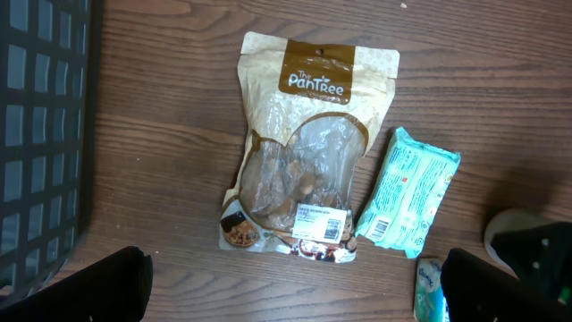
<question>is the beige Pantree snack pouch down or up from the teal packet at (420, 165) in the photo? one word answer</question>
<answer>Up</answer>
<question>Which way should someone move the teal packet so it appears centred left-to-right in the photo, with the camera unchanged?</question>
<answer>Left</answer>
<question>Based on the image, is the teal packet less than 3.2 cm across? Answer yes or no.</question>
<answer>No</answer>
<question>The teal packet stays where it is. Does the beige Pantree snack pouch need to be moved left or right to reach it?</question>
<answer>Right</answer>
